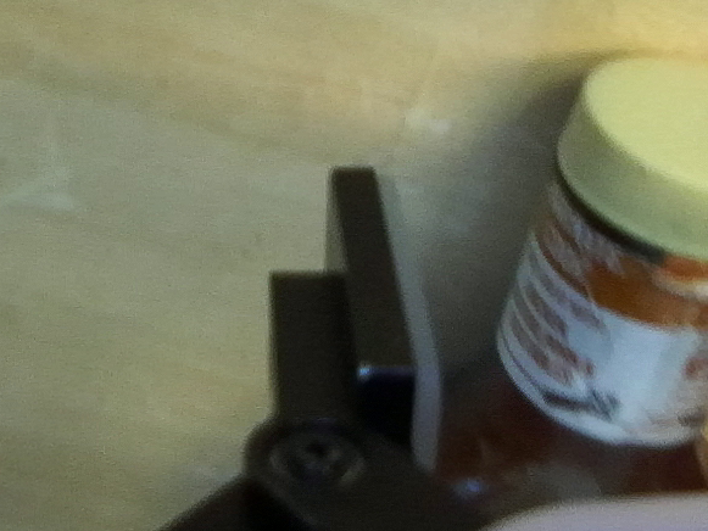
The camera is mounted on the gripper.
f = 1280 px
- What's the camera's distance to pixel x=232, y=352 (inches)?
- 9.6in
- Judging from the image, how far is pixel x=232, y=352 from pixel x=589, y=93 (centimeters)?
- 9.0cm
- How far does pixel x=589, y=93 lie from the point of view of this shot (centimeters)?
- 18.7cm
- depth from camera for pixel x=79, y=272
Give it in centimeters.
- 23.1cm
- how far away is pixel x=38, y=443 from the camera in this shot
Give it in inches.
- 10.3in
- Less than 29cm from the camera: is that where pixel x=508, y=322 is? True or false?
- true
